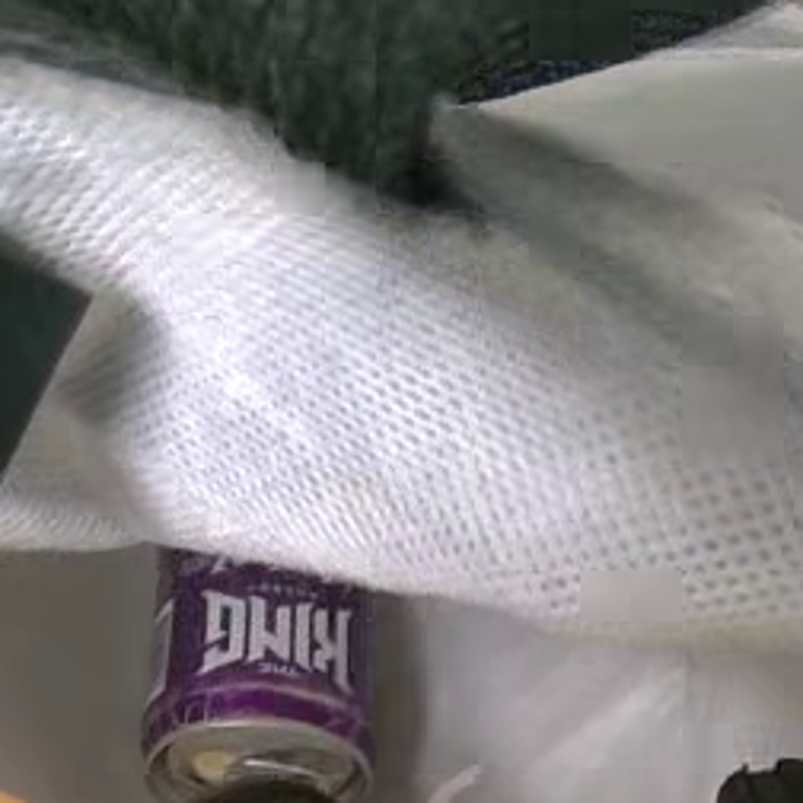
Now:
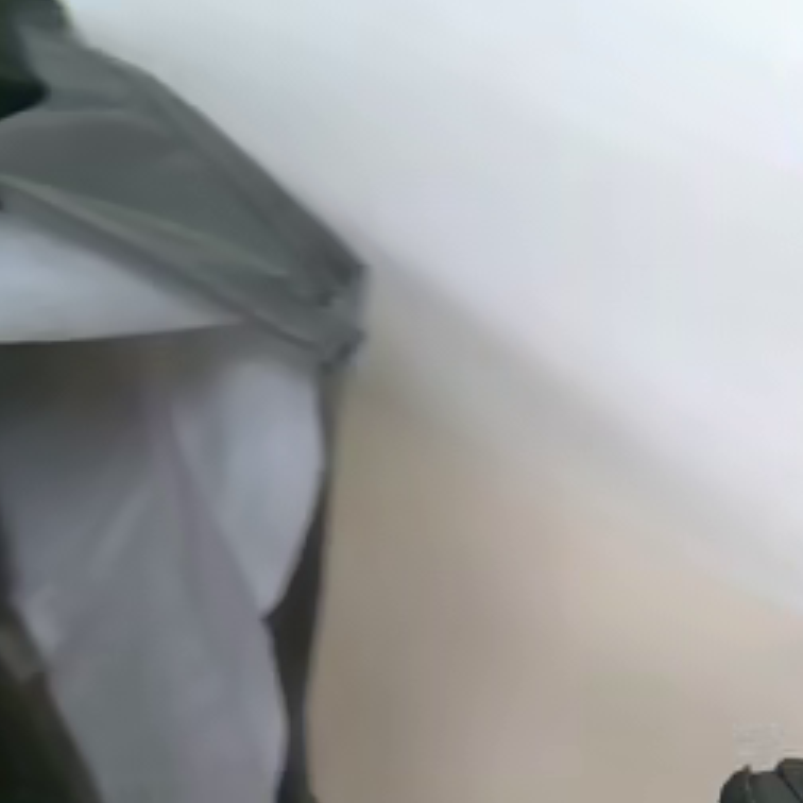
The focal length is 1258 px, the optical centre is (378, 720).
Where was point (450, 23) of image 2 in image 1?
out of view
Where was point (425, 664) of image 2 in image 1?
out of view
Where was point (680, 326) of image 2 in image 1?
out of view
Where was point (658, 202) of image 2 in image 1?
out of view
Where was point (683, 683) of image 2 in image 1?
out of view
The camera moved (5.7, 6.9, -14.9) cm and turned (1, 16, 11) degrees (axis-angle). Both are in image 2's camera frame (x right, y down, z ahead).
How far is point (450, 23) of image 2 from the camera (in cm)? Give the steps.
Match in image 1: out of view, so can't triangulate
Depth: about 40.1 cm
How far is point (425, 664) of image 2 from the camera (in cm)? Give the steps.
Match in image 1: out of view, so can't triangulate
Depth: about 46.1 cm
